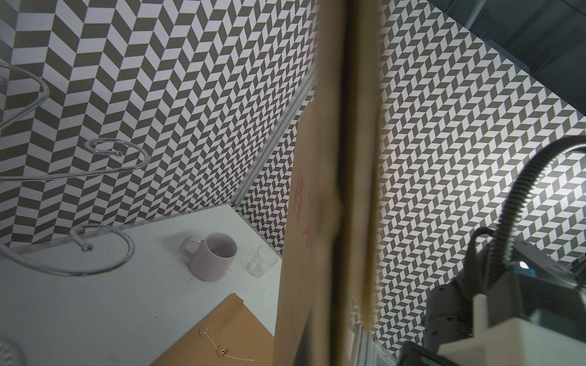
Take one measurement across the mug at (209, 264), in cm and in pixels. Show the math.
True size ≈ 11.3 cm
Edge pixels: (206, 236), (212, 280)
Apparent size = √((212 − 206)² + (280 − 236)²) = 44 px
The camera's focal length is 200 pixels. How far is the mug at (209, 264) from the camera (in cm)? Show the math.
Depth = focal length × true size / apparent size = 200 × 11.3 / 44 = 51.4 cm
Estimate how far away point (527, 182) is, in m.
0.127
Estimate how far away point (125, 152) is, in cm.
42.3
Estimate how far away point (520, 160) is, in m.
0.604
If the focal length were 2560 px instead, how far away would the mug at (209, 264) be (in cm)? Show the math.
Depth = focal length × true size / apparent size = 2560 × 11.3 / 44 = 657.5 cm
